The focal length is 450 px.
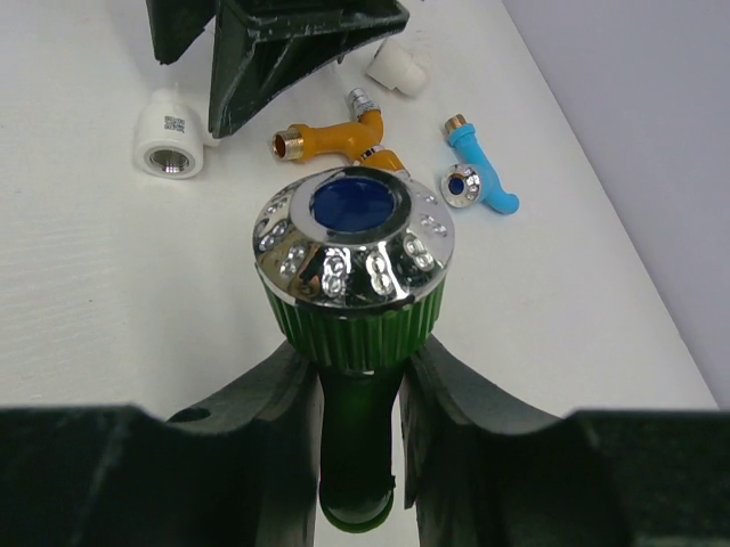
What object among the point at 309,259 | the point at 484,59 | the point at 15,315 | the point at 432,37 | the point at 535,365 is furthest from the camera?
the point at 484,59

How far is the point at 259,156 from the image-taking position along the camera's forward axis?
319mm

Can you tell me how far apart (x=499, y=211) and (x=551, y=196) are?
114 millimetres

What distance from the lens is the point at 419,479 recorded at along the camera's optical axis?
87 millimetres

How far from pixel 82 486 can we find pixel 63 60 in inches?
12.88

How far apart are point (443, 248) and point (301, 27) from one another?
0.164 metres

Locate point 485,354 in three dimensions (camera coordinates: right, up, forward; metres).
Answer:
(0.097, -0.062, 0.362)

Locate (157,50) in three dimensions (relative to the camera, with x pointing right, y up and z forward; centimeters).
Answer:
(-12.2, 13.4, 25.8)

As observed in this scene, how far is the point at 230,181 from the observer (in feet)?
0.983

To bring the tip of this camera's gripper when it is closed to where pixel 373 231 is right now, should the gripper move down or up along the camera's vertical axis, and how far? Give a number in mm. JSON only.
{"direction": "up", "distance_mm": 26}

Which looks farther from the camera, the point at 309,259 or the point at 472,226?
the point at 472,226

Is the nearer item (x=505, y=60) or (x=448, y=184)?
(x=448, y=184)

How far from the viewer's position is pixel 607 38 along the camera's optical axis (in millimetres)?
547

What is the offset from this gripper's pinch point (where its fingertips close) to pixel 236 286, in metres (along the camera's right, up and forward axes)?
(-0.079, 0.013, 0.125)

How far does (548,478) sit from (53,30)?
14.20 inches

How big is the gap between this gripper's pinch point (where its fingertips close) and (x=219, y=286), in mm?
149

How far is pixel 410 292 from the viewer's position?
0.077 m

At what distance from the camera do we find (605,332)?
464mm

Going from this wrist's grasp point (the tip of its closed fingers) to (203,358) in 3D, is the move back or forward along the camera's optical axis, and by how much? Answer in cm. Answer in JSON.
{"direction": "forward", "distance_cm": 10.0}

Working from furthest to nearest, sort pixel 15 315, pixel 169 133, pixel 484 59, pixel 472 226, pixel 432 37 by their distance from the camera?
pixel 484 59 > pixel 432 37 > pixel 472 226 > pixel 169 133 > pixel 15 315

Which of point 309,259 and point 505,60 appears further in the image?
point 505,60

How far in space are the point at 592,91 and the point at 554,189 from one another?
0.552ft

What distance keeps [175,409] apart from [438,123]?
13.97 inches

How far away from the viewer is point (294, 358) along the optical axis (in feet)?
0.347

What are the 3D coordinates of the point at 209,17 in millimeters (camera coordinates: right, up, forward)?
(-93, 155, 261)

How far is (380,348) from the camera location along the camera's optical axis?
0.082 metres

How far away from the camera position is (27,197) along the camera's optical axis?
233mm
